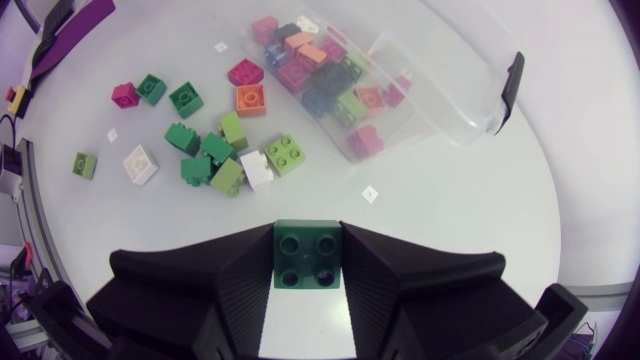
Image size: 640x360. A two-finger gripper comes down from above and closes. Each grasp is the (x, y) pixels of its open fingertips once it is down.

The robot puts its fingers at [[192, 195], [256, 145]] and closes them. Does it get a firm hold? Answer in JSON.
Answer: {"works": true}

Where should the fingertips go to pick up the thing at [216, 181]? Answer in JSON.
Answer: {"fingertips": [[214, 129], [232, 203]]}

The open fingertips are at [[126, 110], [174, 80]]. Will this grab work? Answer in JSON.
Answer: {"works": false, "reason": "blocked"}

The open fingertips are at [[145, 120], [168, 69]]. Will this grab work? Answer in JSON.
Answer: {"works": true}

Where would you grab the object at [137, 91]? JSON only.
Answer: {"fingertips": [[143, 108], [168, 80]]}

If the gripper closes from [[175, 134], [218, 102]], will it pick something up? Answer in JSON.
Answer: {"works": false, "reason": "slips"}

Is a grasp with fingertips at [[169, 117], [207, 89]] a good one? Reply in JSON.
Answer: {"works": true}

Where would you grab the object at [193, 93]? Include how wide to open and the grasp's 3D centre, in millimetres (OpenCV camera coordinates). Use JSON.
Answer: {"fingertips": [[170, 117], [205, 90]], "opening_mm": 54, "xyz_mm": [-149, -79, 241]}

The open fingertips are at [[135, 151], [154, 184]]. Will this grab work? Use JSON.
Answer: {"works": true}

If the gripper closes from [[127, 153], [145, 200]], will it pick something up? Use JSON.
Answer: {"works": true}

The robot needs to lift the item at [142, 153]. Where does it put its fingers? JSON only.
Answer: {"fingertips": [[141, 143], [148, 194]]}

